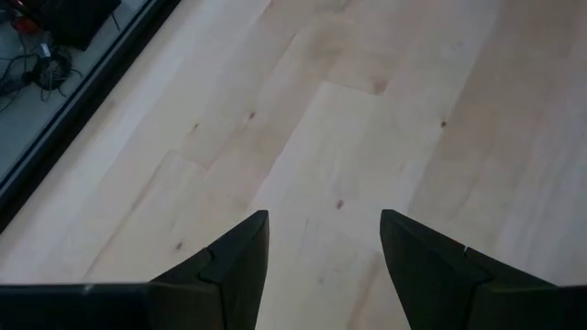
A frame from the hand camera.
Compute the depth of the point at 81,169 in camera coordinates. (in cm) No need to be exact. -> 28
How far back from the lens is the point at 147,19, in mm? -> 318
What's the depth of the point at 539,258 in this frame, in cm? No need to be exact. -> 15
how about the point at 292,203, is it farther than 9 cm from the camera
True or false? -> True.
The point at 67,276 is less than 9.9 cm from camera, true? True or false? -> False.
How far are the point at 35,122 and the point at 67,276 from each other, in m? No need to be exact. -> 2.19
